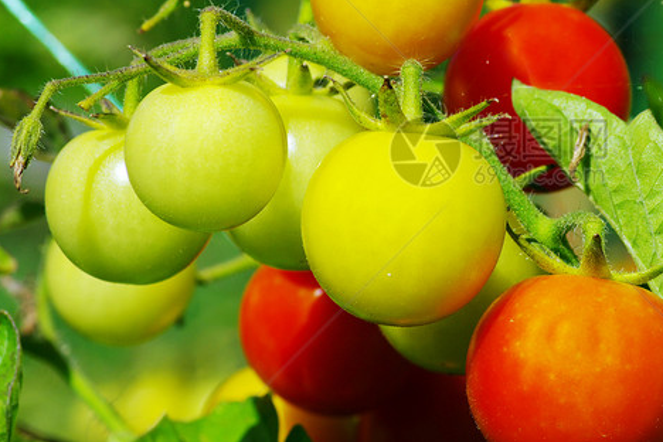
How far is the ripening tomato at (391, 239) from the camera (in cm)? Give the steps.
Endpoints: (301, 226), (506, 226)
Physical size ≈ 2.6 cm
Size in the image = 506 - 301 = 205 px
Focal length ≈ 3920 px
Depth = focal length × physical size / size in the image = 3920 × 2.6 / 205 = 49.7 cm
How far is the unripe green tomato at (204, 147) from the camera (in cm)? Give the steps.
Endpoints: (124, 156), (287, 156)
Physical size ≈ 2.1 cm
Size in the image = 287 - 124 = 163 px
Depth = focal length × physical size / size in the image = 3920 × 2.1 / 163 = 50.5 cm
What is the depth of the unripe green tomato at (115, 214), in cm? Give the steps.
Endpoints: (63, 146), (171, 277)
Physical size ≈ 2.2 cm
Size in the image = √((171 - 63)² + (277 - 146)²) = 170 px
Depth = focal length × physical size / size in the image = 3920 × 2.2 / 170 = 50.7 cm
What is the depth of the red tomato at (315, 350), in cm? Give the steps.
Endpoints: (247, 283), (393, 397)
Physical size ≈ 2.6 cm
Size in the image = √((393 - 247)² + (397 - 283)²) = 185 px
Depth = focal length × physical size / size in the image = 3920 × 2.6 / 185 = 55.1 cm
